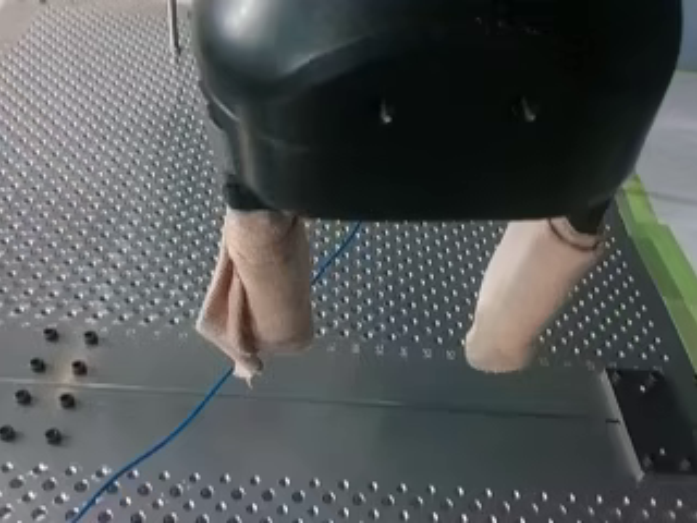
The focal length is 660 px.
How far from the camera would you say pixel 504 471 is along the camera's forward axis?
1.542ft

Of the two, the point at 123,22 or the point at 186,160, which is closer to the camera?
the point at 186,160

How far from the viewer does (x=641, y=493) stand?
46.8 centimetres

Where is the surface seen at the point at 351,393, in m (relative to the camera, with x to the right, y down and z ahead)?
(0.003, 0.102, 0.508)

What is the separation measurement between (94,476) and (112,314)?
0.146m

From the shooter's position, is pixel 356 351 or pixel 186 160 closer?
pixel 356 351

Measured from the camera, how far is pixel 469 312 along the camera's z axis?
1.929ft

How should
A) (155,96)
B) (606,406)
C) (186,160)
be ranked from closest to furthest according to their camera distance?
1. (606,406)
2. (186,160)
3. (155,96)

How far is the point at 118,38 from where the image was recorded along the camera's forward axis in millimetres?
905

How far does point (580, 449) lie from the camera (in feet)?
1.612

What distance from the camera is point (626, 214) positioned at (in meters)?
0.732

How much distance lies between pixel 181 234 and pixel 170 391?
0.182 meters

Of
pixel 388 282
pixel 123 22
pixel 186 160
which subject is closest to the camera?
pixel 388 282

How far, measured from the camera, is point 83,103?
77.5cm

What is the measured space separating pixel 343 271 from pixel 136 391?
21.4cm

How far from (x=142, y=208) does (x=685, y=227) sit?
576mm

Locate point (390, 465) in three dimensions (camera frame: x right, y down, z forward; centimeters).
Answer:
(3.0, 14.4, 46.4)

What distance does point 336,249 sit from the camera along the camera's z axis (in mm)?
632

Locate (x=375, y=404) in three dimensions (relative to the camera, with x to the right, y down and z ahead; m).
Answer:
(0.021, 0.109, 0.502)

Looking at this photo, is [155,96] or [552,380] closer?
[552,380]

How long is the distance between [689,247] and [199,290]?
0.509 m

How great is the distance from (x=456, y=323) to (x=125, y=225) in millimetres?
319

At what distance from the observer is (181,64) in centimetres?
86.9
